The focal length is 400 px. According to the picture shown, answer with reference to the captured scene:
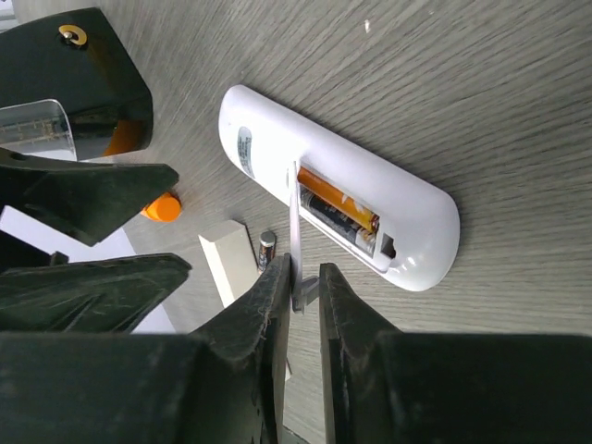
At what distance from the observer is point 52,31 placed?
330 mm

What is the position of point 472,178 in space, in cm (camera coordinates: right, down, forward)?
(5.9, -1.4, 13.0)

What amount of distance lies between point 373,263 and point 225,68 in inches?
5.60

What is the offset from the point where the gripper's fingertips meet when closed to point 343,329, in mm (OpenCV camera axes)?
(6, 5, -67)

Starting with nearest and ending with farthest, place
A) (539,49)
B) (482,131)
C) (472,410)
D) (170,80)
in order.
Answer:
(472,410) < (539,49) < (482,131) < (170,80)

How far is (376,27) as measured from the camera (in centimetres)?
13.6

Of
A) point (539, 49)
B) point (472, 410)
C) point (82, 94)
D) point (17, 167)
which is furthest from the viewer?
point (82, 94)

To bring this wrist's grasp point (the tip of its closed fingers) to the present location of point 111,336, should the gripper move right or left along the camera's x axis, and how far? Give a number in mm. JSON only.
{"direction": "left", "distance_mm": 19}

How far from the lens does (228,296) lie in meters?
0.306

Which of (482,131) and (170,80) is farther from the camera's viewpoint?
(170,80)

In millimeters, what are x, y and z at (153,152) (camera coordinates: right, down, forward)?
(-142, -70, 405)

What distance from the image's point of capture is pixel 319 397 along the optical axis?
325mm

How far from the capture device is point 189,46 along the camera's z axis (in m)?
0.249

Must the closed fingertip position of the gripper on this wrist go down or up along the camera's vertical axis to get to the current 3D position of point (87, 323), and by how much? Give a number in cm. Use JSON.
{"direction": "down", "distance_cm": 2.8}

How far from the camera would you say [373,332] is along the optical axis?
81 mm

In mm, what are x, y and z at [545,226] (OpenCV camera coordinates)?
(75, 1, 117)

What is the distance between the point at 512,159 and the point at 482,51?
0.107ft

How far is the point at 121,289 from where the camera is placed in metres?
0.177

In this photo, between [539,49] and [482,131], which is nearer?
[539,49]

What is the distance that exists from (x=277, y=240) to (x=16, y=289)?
0.474ft

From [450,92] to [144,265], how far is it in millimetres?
139

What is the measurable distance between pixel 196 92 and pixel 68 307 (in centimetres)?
15.9

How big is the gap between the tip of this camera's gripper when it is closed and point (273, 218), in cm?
10.9

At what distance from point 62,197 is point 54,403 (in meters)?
0.230

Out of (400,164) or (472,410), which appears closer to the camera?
(472,410)

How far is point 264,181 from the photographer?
0.659 feet

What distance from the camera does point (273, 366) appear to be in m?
0.084
